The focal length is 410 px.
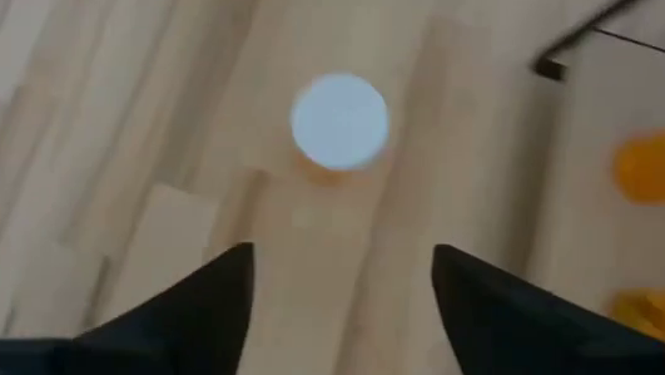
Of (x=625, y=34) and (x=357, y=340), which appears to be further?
(x=625, y=34)

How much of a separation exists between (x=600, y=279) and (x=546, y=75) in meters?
0.141

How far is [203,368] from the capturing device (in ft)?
0.217

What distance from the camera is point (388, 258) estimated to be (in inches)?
9.97

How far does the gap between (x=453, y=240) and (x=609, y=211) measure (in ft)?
0.278

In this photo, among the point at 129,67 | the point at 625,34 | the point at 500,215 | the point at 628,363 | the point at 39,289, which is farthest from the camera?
the point at 625,34

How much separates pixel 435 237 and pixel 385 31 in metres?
0.139

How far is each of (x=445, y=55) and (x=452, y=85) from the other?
0.021m

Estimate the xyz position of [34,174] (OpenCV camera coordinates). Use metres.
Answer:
(-0.175, -0.007, 0.229)

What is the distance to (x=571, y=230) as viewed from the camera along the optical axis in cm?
22.4

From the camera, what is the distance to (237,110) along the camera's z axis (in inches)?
9.92

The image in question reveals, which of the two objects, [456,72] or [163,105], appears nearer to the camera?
[163,105]

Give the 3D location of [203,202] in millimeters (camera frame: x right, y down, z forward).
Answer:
(-78, 9, 241)

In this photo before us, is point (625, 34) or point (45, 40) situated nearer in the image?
point (45, 40)

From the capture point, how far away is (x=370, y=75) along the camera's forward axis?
0.880ft

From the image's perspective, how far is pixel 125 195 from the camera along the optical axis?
23.5 cm

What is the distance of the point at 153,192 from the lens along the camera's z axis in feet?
0.780

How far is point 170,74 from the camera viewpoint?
24.9 centimetres

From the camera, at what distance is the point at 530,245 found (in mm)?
268

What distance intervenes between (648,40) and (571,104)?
0.417 ft

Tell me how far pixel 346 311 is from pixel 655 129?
0.207m

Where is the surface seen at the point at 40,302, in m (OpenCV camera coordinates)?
(-0.166, 0.065, 0.220)

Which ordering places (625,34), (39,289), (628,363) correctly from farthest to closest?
(625,34)
(39,289)
(628,363)
